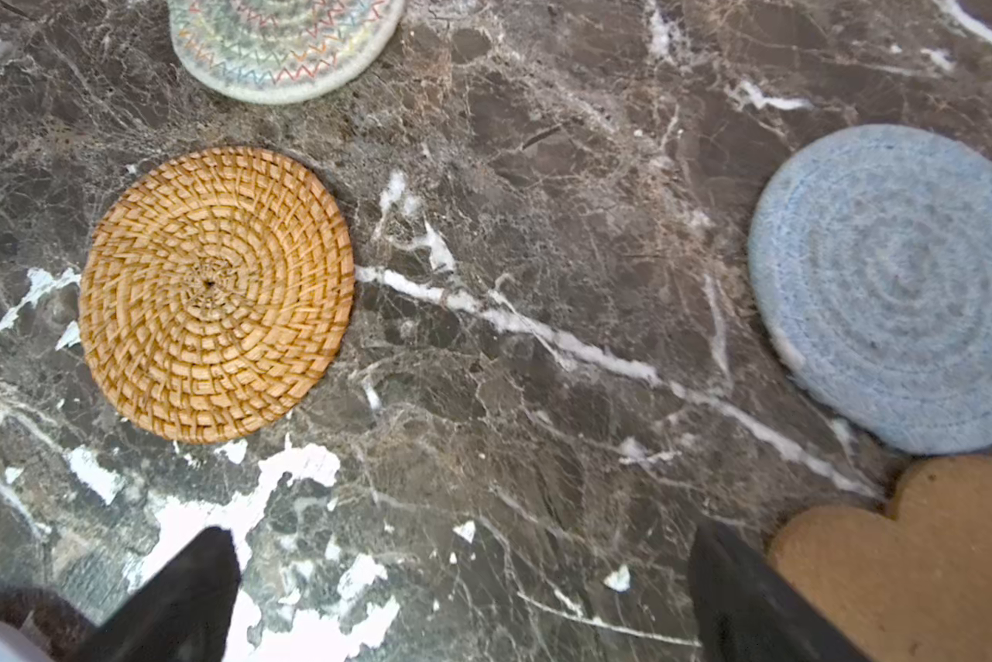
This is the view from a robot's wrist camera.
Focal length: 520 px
TCP to the grey-blue coaster at (905, 260), side/vertical/depth components?
Options: left: 160 millimetres, up: 3 millimetres, forward: 101 millimetres | right: 160 millimetres, up: 3 millimetres, forward: 101 millimetres

right: 160 millimetres, up: 3 millimetres, forward: 101 millimetres

Identify whether the tan coaster at (218, 277) is left or right of the gripper in the image.
Options: left | right

left

